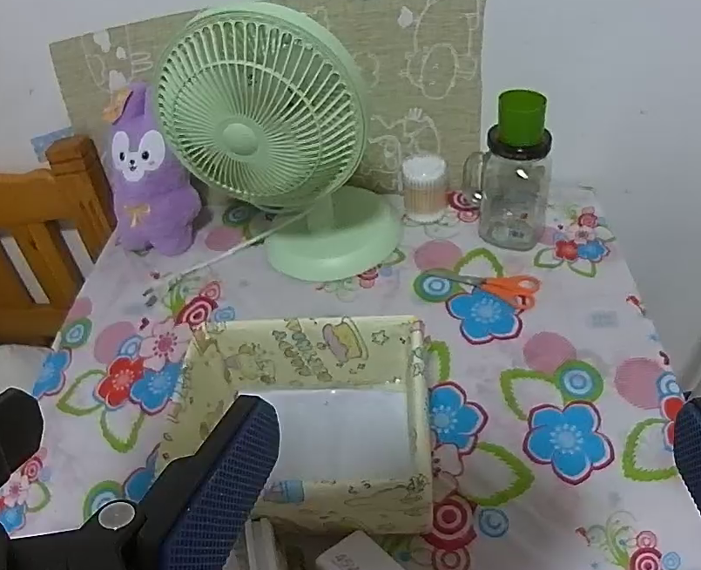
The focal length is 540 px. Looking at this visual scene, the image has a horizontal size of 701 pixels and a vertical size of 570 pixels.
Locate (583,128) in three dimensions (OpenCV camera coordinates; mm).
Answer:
(310, -214, 656)

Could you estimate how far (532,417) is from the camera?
0.46 meters

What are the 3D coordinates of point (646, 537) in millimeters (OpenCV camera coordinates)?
(225, 210, 349)

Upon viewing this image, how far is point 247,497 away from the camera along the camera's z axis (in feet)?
0.34

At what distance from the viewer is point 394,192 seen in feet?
2.46

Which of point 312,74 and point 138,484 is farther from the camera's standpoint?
point 138,484

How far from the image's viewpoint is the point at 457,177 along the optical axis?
72.6 cm

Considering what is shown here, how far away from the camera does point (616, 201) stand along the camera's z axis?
0.73m

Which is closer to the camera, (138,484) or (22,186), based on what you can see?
(138,484)

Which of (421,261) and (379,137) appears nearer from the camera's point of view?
(421,261)

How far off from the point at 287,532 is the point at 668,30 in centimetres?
70.8

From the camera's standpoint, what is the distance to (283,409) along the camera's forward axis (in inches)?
19.48

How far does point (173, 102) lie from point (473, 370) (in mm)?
381

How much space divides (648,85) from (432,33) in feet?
0.99

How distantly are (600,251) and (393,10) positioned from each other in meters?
0.39

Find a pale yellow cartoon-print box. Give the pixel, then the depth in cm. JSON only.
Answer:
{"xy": [314, 349], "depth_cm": 46.5}

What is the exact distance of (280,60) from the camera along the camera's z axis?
16.24 inches

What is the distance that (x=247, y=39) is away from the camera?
0.41 m
